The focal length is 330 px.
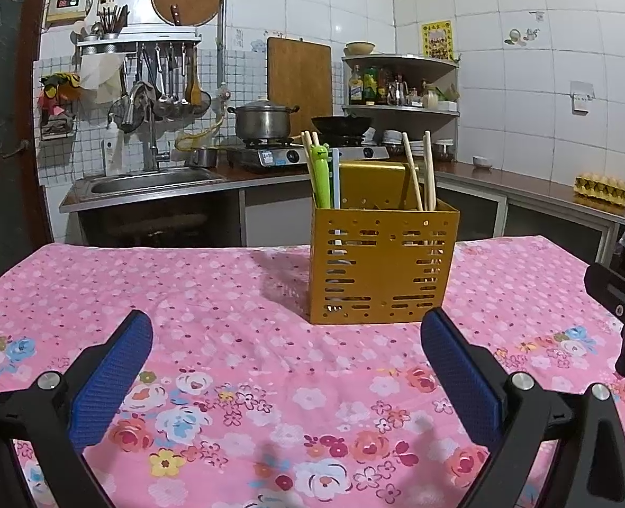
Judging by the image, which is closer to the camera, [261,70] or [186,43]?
[186,43]

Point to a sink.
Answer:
(147, 183)

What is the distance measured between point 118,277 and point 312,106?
1634 mm

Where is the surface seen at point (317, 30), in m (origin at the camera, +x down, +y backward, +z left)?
(-1.317, -1.615, -0.055)

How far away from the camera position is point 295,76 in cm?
162.2

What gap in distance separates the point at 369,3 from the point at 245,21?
0.994 m

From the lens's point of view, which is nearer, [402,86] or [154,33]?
[154,33]

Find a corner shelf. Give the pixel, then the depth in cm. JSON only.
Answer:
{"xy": [401, 85], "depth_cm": 169.3}

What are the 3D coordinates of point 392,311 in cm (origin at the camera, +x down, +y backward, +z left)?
(6.3, -34.8, -8.8)

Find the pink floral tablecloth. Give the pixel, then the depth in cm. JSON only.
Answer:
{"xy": [232, 297], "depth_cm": 38.0}

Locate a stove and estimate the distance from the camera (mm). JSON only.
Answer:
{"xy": [272, 159], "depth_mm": 1181}

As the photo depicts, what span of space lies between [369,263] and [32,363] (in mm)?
356

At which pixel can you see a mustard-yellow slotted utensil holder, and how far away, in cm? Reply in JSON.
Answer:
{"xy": [383, 263], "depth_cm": 32.6}

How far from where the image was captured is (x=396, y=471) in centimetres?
18.3

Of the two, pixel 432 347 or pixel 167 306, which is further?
pixel 167 306

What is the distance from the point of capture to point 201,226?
1.144 m

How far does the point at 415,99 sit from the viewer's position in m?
1.743

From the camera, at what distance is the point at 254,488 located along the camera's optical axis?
16.8cm

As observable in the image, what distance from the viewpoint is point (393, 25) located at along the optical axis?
1918mm

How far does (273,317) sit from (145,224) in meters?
0.847

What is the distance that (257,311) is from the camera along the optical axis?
0.357m

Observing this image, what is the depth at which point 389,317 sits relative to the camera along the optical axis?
1.151ft

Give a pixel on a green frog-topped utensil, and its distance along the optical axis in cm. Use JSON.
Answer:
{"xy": [320, 175], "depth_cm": 34.9}
